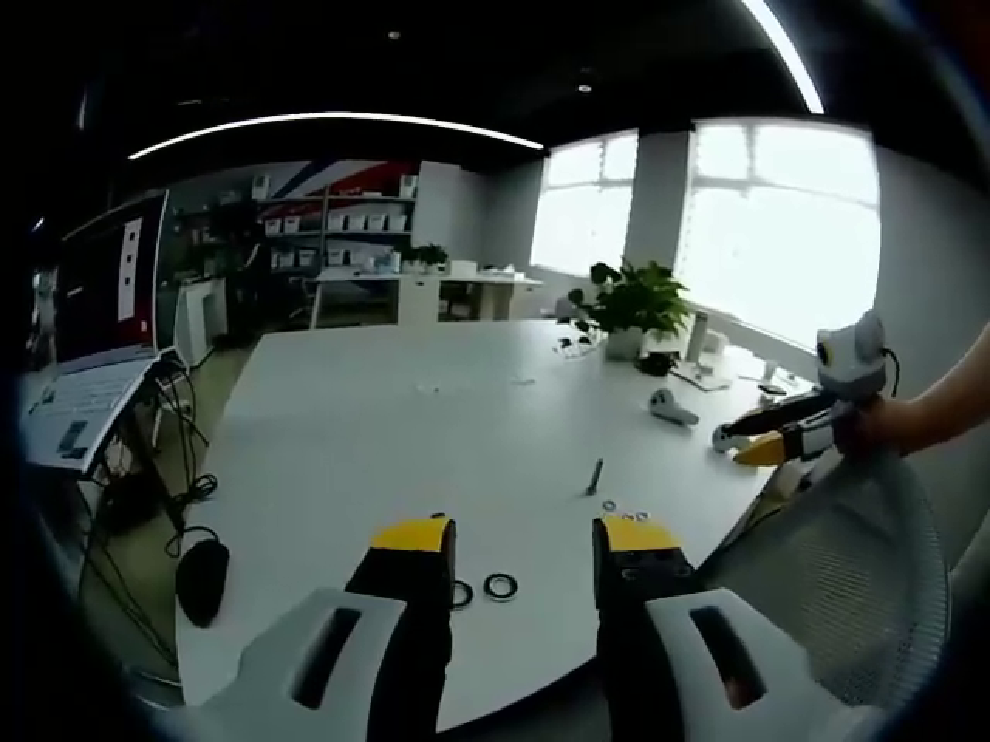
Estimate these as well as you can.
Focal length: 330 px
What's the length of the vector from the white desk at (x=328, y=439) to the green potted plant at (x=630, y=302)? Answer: approx 92.9 centimeters
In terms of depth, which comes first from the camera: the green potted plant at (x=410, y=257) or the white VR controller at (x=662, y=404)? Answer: That's the white VR controller.
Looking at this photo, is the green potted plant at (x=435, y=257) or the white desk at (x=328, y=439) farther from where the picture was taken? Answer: Looks like the green potted plant.
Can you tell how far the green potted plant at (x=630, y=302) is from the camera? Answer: The depth is 100.6 centimeters.
